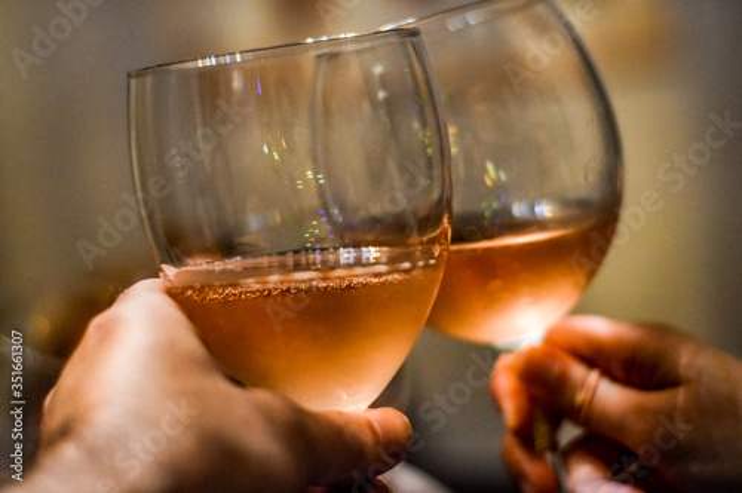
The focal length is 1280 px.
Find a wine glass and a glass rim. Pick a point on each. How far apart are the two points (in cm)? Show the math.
Wine glass: pixel (299, 208), depth ≈ 29.9 cm
Glass rim: pixel (278, 49), depth ≈ 29.3 cm
Difference in the image plane ≈ 3.6 cm
Depth difference = 29.9 - 29.3 = 0.6 cm
Total distance = √(difference in the image plane² + depth difference²) = √(3.6² + 0.6²) = 3.6 cm
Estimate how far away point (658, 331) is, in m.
0.438
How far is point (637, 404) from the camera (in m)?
0.429
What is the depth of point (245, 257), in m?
0.308
